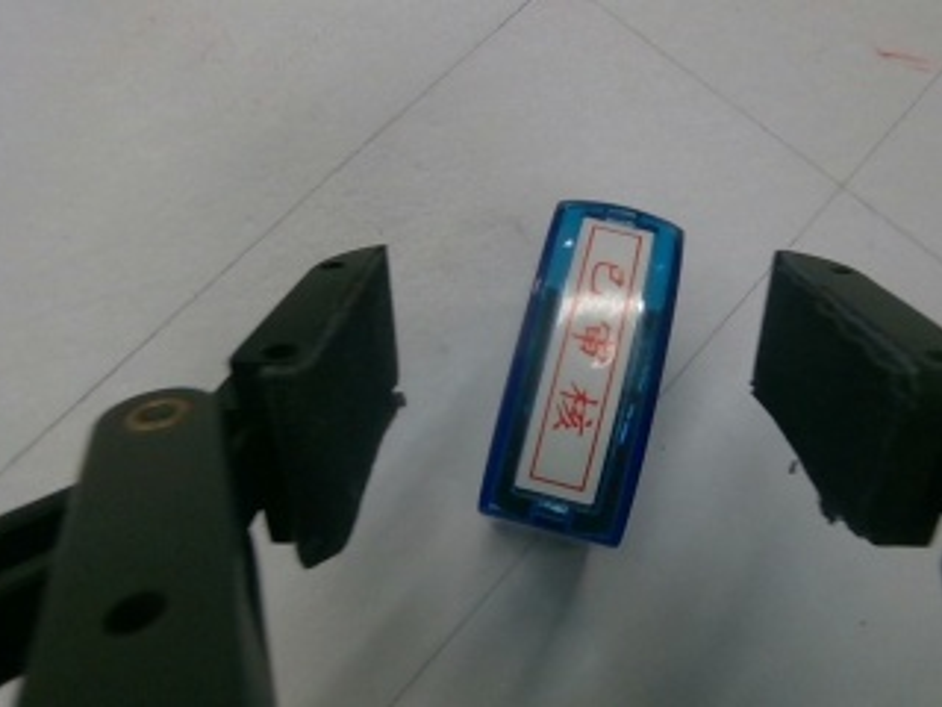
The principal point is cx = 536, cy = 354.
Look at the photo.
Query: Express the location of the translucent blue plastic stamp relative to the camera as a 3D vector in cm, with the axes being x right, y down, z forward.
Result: 0.7, 0.0, 8.1
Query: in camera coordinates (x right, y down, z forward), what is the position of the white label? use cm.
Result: 0.9, -0.8, 8.3
